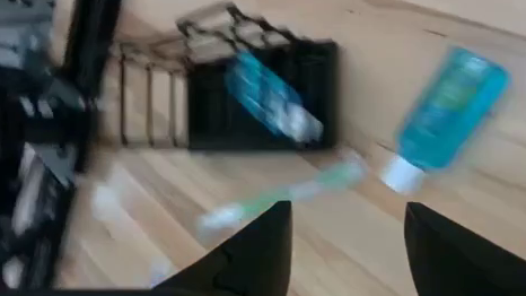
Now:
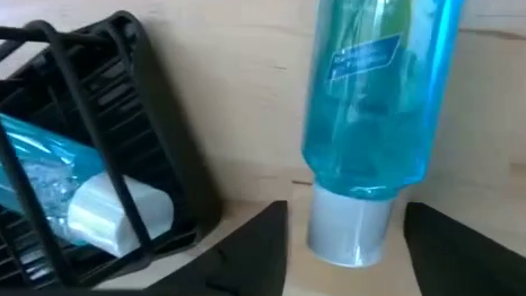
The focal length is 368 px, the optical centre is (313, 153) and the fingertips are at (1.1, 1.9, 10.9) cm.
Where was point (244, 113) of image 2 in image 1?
[366, 102]
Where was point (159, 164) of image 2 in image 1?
[320, 109]
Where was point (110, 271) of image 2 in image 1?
[285, 148]
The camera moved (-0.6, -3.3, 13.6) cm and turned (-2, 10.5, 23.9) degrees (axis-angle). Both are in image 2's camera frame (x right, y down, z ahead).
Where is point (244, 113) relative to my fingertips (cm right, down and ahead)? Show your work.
Match in image 1: (366, 102)
Lens distortion: small, but the shift is too small to rely on once the turn is undone
Estimated depth ≈ 12.1 cm
Right of the camera = (x - centre x) · depth / focal length = (244 - 313) · 12.1 / 368 = -2.3 cm
Down from the camera = (y - centre y) · depth / focal length = (113 - 153) · 12.1 / 368 = -1.3 cm
From the fingertips = (right, down, depth) - fingertips = (-2.3, -1.3, 12.1) - (1.1, 1.9, 10.9) = (-3.4, -3.2, 1.2) cm
Between the fingers? no
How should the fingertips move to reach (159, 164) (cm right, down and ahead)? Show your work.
Match in image 1: (320, 109)
Lens distortion: small
Without the rotation = (320, 109) rotated by (2, -10.5, -23.9) degrees = (232, 110)
Shift in x = 232 - 159 = 73 px
Pixels from centre = 232 - 313 = -81 px
Depth = (focal length · move right - pixels from centre · move ahead) / shift = (368 · (-0.6) - (-81) · 13.6) / 73 = (-220.8 - (-1101.6)) / 73 = 880.8 / 73 = 12.1 cm
Right of the camera = (x - centre x) · depth / focal length = (159 - 313) · 12.1 / 368 = -5.1 cm
Down from the camera = (y - centre y) · depth / focal length = (164 - 153) · 12.1 / 368 = 0.4 cm
From the fingertips = (right, down, depth) - fingertips = (-5.1, 0.4, 12.1) - (1.1, 1.9, 10.9) = (-6.2, -1.5, 1.2) cm
Between the fingers? no
